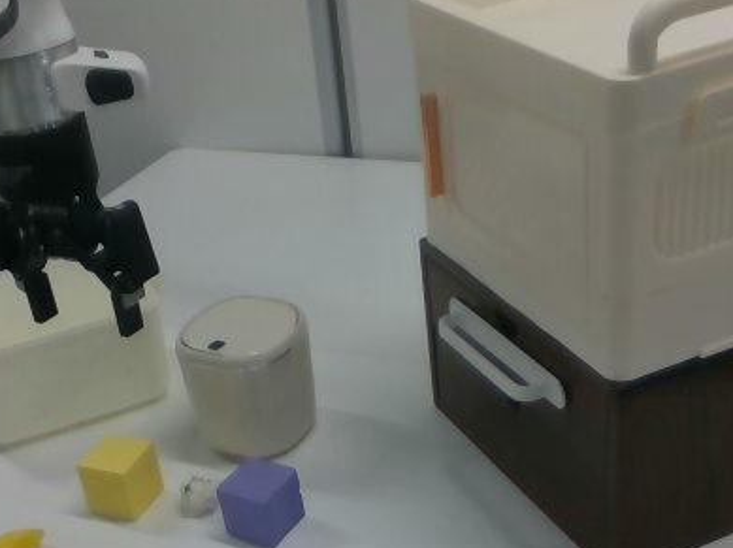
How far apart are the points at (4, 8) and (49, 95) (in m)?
0.074
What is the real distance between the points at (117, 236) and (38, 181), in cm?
6.7
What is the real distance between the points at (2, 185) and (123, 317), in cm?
12.9
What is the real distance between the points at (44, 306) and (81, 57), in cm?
21.5
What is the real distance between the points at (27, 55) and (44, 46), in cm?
2.2
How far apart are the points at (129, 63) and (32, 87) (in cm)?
7.0
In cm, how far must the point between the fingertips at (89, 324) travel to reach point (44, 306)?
4.5
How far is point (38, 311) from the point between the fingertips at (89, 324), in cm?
4.6
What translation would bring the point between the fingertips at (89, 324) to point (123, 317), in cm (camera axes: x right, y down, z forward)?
3.4, -0.3, -4.1
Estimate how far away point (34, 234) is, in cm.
85.7
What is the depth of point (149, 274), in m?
0.847
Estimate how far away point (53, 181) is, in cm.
81.3
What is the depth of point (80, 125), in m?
0.820
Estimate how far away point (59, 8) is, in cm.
78.7
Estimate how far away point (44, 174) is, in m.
0.808
